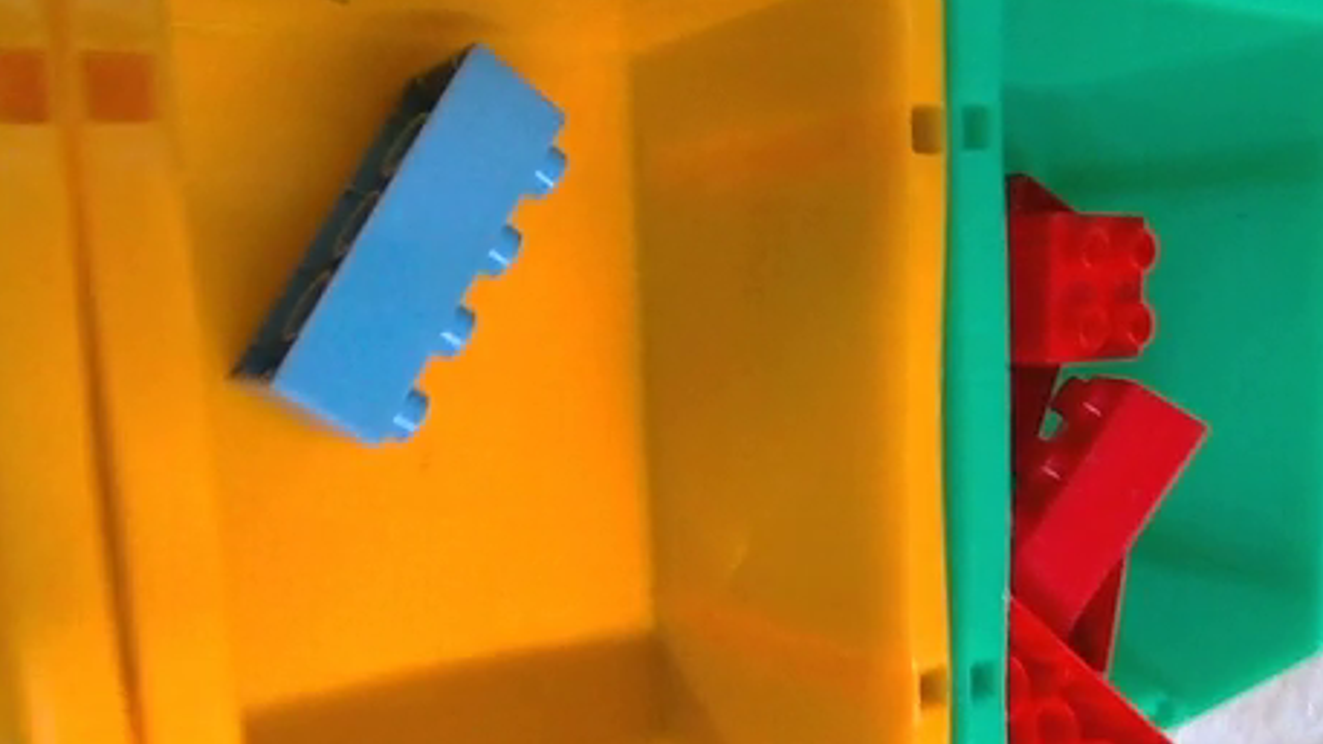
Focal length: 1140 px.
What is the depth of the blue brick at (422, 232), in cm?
18.4
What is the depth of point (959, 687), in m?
0.189
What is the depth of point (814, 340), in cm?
19.6
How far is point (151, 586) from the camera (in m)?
0.123
